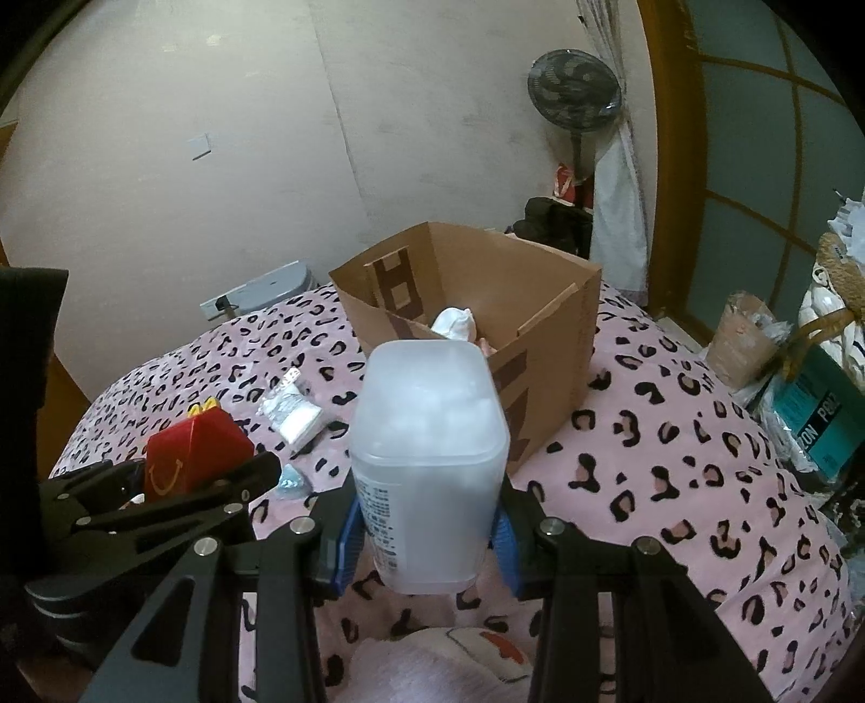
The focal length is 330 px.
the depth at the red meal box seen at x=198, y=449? 118 mm
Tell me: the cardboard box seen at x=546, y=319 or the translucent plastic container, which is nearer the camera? the translucent plastic container
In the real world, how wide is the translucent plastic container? 38 mm
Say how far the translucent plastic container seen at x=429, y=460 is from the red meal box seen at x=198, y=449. 109 mm
